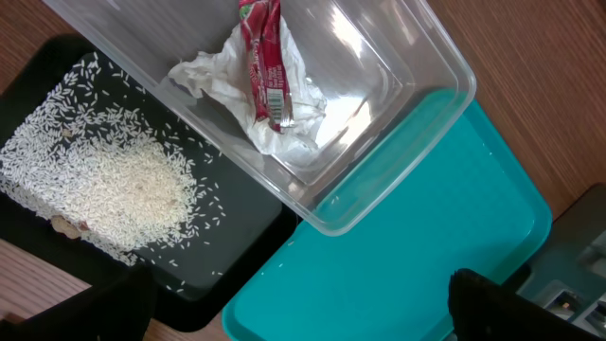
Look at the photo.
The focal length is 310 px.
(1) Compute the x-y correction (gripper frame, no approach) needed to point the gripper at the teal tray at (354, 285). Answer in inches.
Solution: right 2.6 inches; down 9.7 inches
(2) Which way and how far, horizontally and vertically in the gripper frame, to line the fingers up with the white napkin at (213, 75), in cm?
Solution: left 7.8 centimetres; up 3.1 centimetres
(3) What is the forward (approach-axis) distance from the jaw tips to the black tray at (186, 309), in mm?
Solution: roughly 180 millimetres
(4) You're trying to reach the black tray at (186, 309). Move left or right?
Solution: left
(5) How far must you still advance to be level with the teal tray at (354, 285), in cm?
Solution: roughly 23.2 centimetres
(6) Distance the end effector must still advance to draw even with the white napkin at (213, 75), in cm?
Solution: roughly 20.2 centimetres
